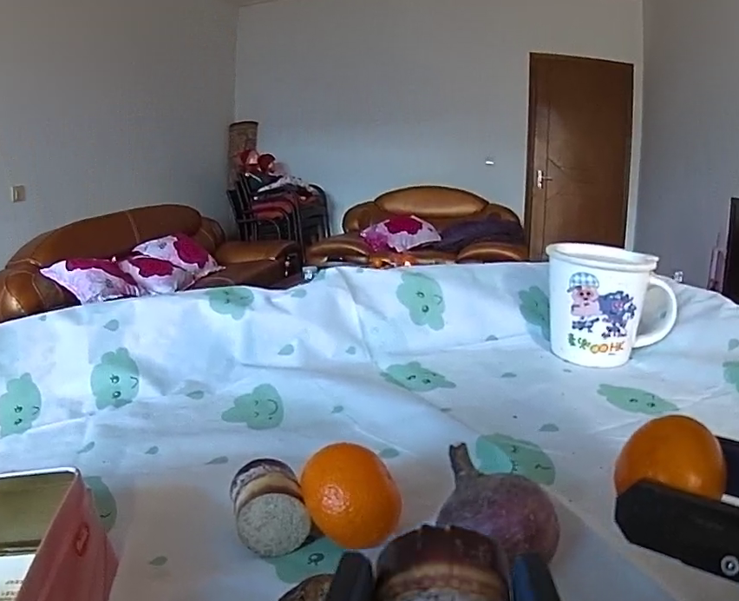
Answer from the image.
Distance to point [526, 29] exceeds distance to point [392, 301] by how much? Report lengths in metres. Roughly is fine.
3.5 metres
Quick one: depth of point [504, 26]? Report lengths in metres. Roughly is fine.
4.1 metres
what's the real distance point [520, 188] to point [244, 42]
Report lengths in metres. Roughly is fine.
2.9 metres
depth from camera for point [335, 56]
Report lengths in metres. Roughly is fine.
4.4 metres
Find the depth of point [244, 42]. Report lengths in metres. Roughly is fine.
4.6 metres
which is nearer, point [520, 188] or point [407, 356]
point [407, 356]
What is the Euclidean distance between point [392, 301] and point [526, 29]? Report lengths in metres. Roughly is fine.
4.4 metres
